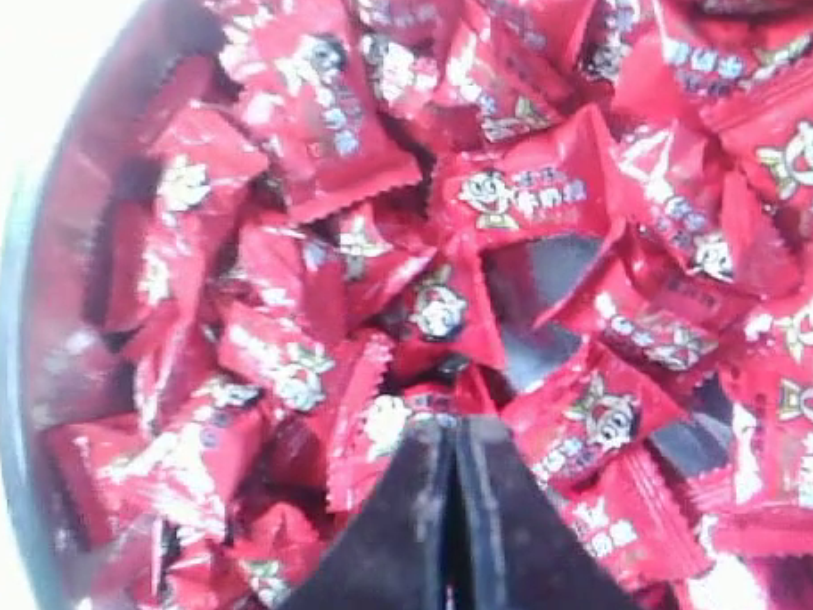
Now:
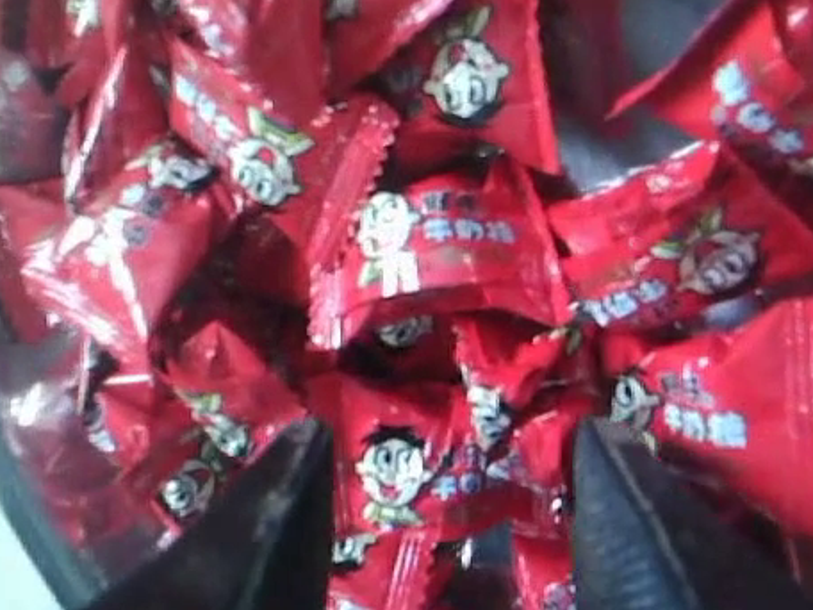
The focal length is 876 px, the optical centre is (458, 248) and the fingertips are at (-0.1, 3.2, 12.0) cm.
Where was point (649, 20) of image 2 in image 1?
[549, 269]
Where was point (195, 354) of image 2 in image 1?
[263, 529]
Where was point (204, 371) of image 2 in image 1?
[268, 543]
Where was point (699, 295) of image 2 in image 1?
[603, 446]
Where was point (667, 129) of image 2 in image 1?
[571, 337]
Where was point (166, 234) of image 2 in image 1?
[231, 439]
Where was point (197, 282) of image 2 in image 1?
[248, 479]
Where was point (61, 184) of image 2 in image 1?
[134, 416]
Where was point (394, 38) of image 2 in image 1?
[388, 290]
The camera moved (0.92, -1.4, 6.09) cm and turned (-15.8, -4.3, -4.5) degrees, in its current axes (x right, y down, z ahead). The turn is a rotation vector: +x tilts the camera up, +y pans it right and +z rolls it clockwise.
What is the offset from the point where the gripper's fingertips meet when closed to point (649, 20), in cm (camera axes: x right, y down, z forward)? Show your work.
Match in image 1: (549, 269)
Lens distortion: small
Without the rotation = (549, 269) rotated by (15.8, 4.3, 4.5) degrees = (628, 32)
Shift in x = 628 - 649 = -21 px
Pixels from centre = 628 - 458 = 170 px
Depth = (focal length * move right - pixels from centre * move ahead) / shift = (876 * 0.92 - 170 * 6.09) / (-21) = (805.92 - 1035.3) / (-21) = -229.38 / (-21) = 10.9 cm
Right of the camera = (x - centre x) * depth / focal length = (649 - 458) * 10.9 / 876 = 2.4 cm
Down from the camera = (y - centre y) * depth / focal length = (20 - 248) * 10.9 / 876 = -2.8 cm
From the fingertips = (right, down, depth) - fingertips = (2.4, -2.8, 10.9) - (-0.1, 3.2, 12.0) = (2.5, -6.0, -1.1) cm
Is that point where the fingertips would close? no
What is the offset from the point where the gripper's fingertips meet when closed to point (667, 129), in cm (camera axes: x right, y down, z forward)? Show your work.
Match in image 1: (571, 337)
Lens distortion: small
Without the rotation = (571, 337) rotated by (15.8, 4.3, 4.5) degrees = (642, 105)
Shift in x = 642 - 667 = -25 px
Pixels from centre = 642 - 458 = 184 px
Depth = (focal length * move right - pixels from centre * move ahead) / shift = (876 * 0.92 - 184 * 6.09) / (-25) = (805.92 - 1120.56) / (-25) = -314.64 / (-25) = 12.6 cm
Right of the camera = (x - centre x) * depth / focal length = (667 - 458) * 12.6 / 876 = 3.0 cm
Down from the camera = (y - centre y) * depth / focal length = (129 - 248) * 12.6 / 876 = -1.7 cm
From the fingertips = (right, down, depth) - fingertips = (3.0, -1.7, 12.6) - (-0.1, 3.2, 12.0) = (3.1, -4.9, 0.6) cm
Is that point where the fingertips would close? no
